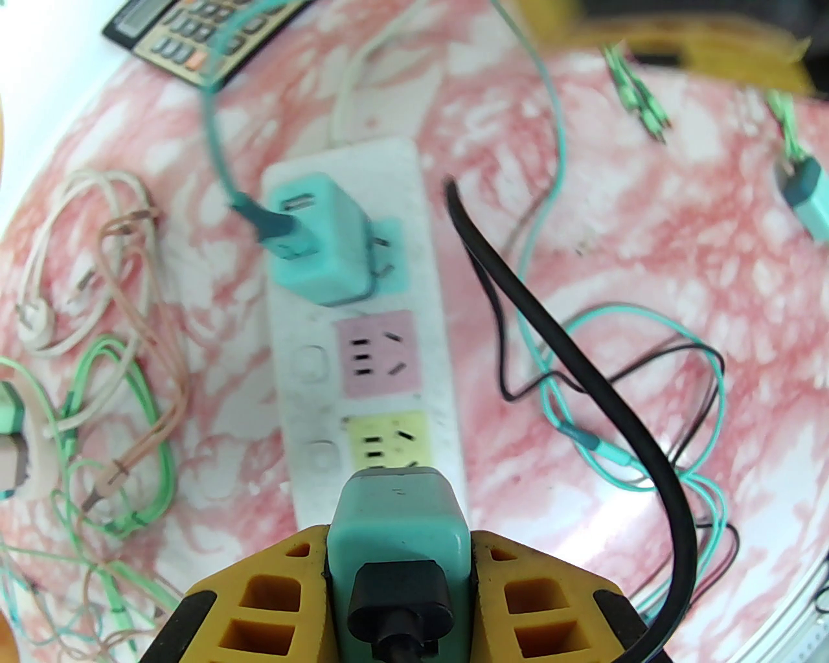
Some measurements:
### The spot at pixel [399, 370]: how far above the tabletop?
3.0 centimeters.

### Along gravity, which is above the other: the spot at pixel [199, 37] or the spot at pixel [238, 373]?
The spot at pixel [199, 37].

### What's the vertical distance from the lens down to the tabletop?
21.1 centimeters.

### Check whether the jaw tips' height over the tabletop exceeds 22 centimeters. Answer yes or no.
No.

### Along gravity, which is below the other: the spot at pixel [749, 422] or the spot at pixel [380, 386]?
The spot at pixel [749, 422].

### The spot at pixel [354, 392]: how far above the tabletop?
3.0 centimeters.

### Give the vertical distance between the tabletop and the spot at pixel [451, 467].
3.0 centimeters.

